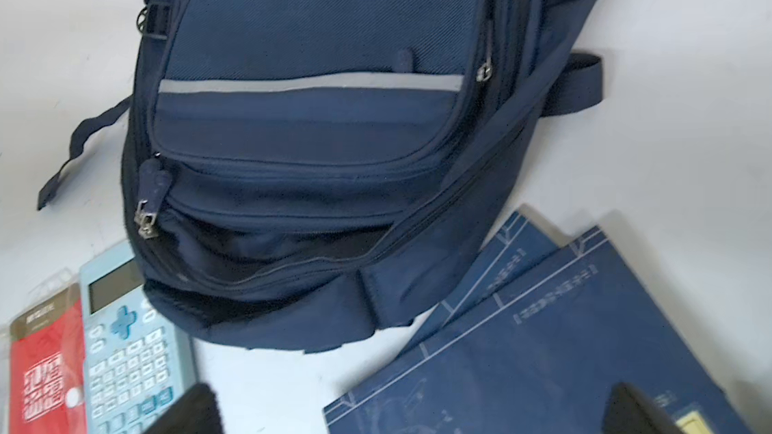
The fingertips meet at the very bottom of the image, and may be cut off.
<question>how far forward must the claw go to be level with the calculator
Report lengths in inches. Digits only.</question>
<answer>6</answer>
<question>Is the backpack strap seen at (98, 121) within a radius of 30 inches around the gripper fingertips?</question>
<answer>yes</answer>
<question>left/right distance from the fingertips to the calculator
Report lengths in inches. Digits only. Count right as positive.</question>
<answer>-7</answer>
